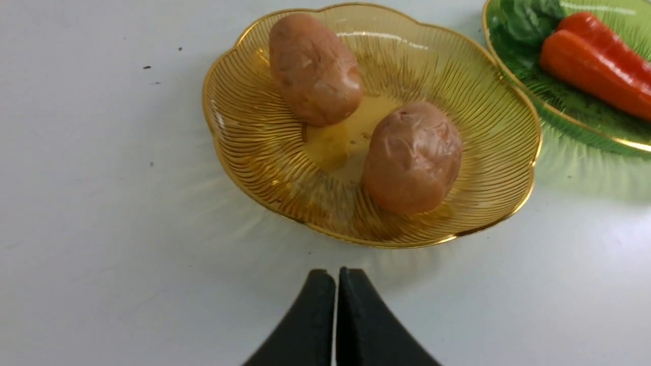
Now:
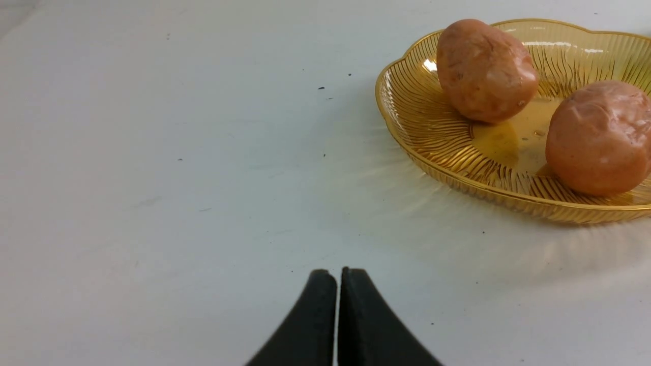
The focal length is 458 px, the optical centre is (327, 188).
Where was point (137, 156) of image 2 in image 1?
out of view
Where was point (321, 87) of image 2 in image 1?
[147, 66]
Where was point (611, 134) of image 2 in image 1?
[413, 173]
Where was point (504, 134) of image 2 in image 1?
[333, 137]
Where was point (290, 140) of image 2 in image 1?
[110, 143]
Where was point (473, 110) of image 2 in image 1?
[303, 117]
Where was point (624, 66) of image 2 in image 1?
[446, 61]
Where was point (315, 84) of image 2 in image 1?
[140, 60]
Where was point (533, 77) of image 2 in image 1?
[357, 87]
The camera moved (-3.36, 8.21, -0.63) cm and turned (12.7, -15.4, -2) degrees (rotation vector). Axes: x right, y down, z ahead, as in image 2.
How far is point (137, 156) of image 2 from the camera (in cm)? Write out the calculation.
Match in image 1: out of view, so can't triangulate
Depth ~ 37.3 cm
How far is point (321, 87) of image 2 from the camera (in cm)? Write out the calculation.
Match in image 1: (147, 66)
Lens distortion: small
Without the rotation = (147, 66) rotated by (-12.7, 15.4, 2) degrees = (284, 171)
Disparity in y = 171 - 87 = 84 px
Pixels from centre = 171 - 188 = -17 px
Depth = (focal length * move down - pixels from centre * move ahead) / disparity = (458 * 8.21 - (-17) * (-0.63)) / 84 = (3760.18 - 10.71) / 84 = 3749.47 / 84 = 44.6 cm
